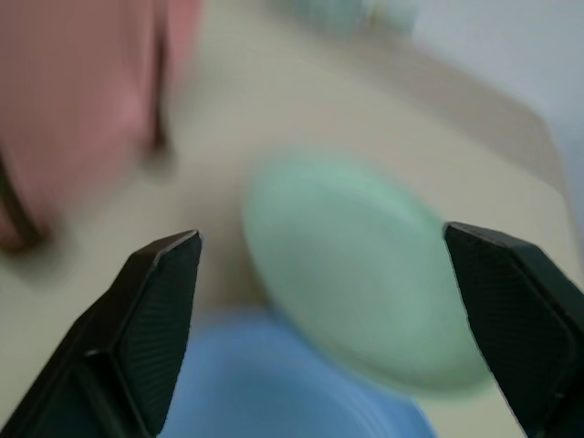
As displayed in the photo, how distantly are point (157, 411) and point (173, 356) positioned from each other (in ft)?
0.04

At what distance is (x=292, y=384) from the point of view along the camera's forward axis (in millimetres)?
194

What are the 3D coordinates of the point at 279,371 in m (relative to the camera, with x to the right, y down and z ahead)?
(-0.004, 0.083, 0.193)

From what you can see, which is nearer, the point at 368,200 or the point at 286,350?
the point at 286,350

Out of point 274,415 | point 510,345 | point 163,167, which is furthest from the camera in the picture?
point 163,167

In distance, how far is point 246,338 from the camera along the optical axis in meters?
0.19

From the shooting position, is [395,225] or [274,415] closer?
[274,415]

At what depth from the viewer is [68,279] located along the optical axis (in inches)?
7.74

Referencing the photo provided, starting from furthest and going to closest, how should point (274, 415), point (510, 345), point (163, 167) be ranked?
point (163, 167) > point (274, 415) > point (510, 345)

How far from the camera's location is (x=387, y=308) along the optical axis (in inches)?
9.42

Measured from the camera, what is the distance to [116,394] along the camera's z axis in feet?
0.20

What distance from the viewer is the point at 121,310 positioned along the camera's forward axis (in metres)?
0.06

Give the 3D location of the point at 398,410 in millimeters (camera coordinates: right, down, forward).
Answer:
(62, 107, 200)

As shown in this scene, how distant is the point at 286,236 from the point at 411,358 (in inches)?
4.30

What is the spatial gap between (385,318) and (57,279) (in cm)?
19.6

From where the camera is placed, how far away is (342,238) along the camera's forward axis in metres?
0.27

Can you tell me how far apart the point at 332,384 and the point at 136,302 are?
0.17m

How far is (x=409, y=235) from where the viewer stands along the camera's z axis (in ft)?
0.96

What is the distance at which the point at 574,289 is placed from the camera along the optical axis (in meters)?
0.06

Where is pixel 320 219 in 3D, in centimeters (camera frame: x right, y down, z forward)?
(2.5, 0.1, 27.0)

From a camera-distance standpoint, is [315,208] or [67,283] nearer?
[67,283]

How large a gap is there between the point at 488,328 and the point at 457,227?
2.8 centimetres
